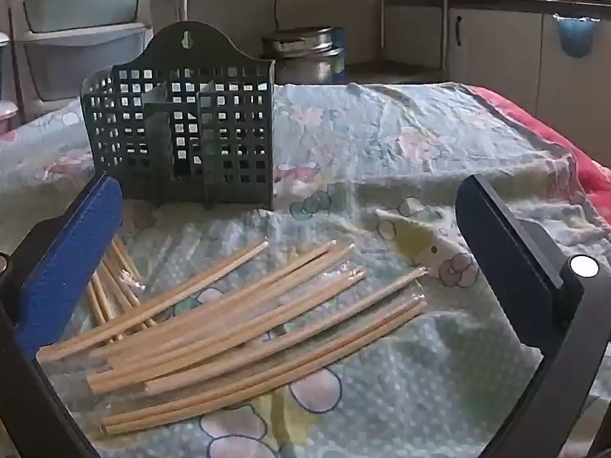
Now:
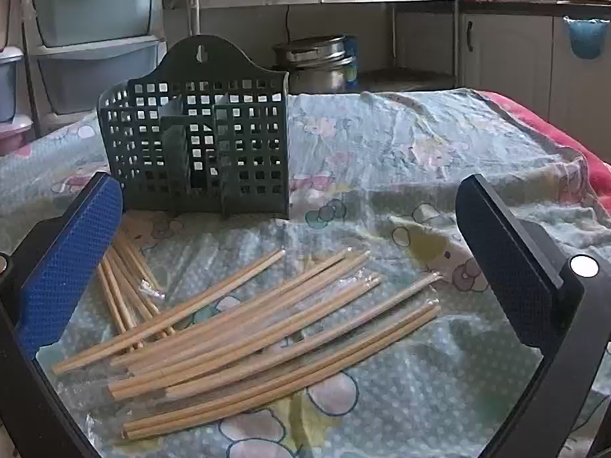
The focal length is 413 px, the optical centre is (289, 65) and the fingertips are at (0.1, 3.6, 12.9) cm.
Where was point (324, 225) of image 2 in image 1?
[308, 217]
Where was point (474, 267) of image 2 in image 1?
[462, 263]
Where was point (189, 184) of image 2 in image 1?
[172, 173]
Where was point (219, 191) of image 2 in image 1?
[203, 180]
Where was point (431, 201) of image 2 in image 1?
[418, 194]
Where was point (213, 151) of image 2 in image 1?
[197, 139]
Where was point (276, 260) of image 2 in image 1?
[259, 251]
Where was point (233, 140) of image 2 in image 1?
[217, 129]
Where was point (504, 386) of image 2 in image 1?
[492, 384]
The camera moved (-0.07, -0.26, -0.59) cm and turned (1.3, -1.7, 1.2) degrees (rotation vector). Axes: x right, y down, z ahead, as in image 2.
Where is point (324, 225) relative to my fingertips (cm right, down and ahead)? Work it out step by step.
In image 1: (308, 217)
Lens distortion: small
With the camera's turn undone = (308, 217) rotated by (-1.3, 1.7, -1.2) degrees = (324, 227)
Shift in y = 227 - 225 = 2 px, too small to triangulate
Estimated depth: about 33.6 cm
Right of the camera: about 3.0 cm
Down from the camera: about 13.9 cm
Offset = (right, down, depth) - fingertips = (3.0, 13.9, 33.6) - (0.1, 3.6, 12.9) = (2.9, 10.3, 20.7) cm
Between the fingers? no
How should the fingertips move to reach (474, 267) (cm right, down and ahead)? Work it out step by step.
In image 1: (462, 263)
Lens distortion: too large to triangulate
Estimated depth: about 23.3 cm
Right of the camera: about 12.4 cm
Down from the camera: about 13.7 cm
Offset = (right, down, depth) - fingertips = (12.4, 13.7, 23.3) - (0.1, 3.6, 12.9) = (12.3, 10.1, 10.4) cm
Between the fingers? no
